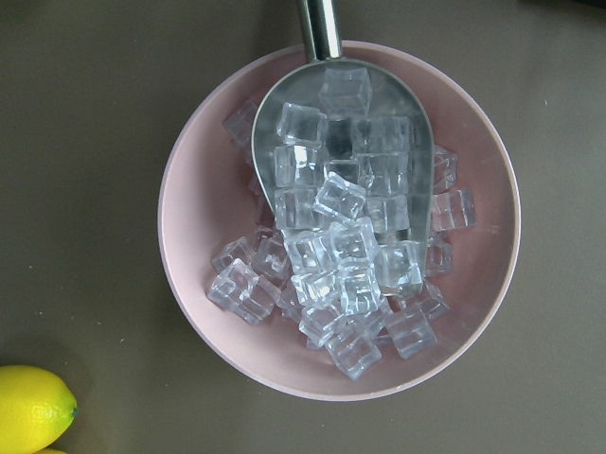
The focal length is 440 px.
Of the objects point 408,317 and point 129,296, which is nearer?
point 408,317

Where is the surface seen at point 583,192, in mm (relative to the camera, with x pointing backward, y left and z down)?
(-322, -206, -24)

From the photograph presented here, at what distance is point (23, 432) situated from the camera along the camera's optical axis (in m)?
0.315

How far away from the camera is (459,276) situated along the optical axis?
281 mm

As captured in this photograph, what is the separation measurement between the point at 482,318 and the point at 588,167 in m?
0.164

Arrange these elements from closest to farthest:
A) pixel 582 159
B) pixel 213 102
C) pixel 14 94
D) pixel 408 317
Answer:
pixel 213 102, pixel 408 317, pixel 582 159, pixel 14 94

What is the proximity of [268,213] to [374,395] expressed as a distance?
0.141m

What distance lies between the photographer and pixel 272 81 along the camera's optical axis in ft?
0.836

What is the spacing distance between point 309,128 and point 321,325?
11.8 centimetres

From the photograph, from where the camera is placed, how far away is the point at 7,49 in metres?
0.351

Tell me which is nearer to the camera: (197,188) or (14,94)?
(197,188)

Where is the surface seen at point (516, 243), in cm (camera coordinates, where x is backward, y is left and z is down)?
(-23.3, -11.3, 1.0)

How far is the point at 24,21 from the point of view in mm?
348

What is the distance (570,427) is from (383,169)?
10.36 inches

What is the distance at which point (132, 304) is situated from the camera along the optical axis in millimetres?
360

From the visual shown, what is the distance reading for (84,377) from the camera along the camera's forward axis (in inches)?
14.52

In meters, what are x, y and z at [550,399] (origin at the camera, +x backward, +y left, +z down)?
(-0.337, -0.190, 0.135)

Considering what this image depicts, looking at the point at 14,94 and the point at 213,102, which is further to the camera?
the point at 14,94

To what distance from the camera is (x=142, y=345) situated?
363mm

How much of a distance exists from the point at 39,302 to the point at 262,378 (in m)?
0.231

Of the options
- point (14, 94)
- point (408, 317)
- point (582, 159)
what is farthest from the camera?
point (14, 94)

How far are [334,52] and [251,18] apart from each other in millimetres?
148

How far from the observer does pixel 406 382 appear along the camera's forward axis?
0.248 m
